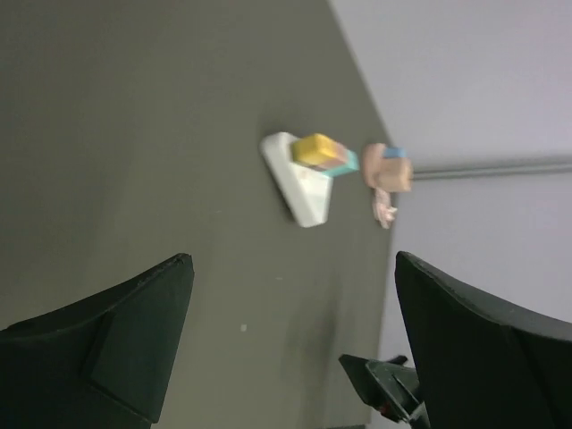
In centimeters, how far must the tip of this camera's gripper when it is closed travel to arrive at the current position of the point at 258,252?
29.3

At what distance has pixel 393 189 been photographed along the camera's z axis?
2.533 feet

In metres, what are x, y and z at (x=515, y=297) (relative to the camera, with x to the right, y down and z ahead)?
(0.525, 0.192, 0.807)

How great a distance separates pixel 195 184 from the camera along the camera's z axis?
13.76 inches

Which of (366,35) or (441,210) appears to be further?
(441,210)

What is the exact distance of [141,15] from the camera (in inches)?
11.71

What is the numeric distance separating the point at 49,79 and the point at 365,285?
683mm

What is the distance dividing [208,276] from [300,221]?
0.550 ft

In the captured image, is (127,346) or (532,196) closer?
(127,346)

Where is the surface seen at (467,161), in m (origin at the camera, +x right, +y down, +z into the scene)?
(0.503, -0.153, 0.984)

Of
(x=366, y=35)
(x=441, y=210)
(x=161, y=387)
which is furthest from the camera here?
(x=441, y=210)

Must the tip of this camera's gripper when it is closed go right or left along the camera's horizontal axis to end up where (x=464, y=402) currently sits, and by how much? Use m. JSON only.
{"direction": "right", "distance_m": 0.043}

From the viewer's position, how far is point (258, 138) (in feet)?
1.443

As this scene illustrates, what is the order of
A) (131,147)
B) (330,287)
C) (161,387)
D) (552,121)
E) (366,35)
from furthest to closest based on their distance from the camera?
(552,121) > (366,35) > (330,287) > (131,147) > (161,387)

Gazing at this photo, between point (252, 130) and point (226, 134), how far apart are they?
0.049 meters

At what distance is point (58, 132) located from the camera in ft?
0.789

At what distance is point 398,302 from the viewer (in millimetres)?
920

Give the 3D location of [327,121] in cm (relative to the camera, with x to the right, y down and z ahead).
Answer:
(6.5, -16.6, 61.6)

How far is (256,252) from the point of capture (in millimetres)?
435

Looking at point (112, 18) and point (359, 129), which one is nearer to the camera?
point (112, 18)

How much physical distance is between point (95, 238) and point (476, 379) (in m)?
0.264

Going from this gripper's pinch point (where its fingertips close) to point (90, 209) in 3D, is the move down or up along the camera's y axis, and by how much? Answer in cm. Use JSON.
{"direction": "up", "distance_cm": 2.3}

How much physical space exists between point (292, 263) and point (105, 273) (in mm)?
284

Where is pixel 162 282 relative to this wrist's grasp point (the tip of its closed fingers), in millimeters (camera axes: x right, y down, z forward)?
(-43, 3, -34)

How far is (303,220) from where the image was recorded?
48.2 cm

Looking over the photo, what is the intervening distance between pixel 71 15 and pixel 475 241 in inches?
36.95

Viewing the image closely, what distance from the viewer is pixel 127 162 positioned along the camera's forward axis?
0.285 metres
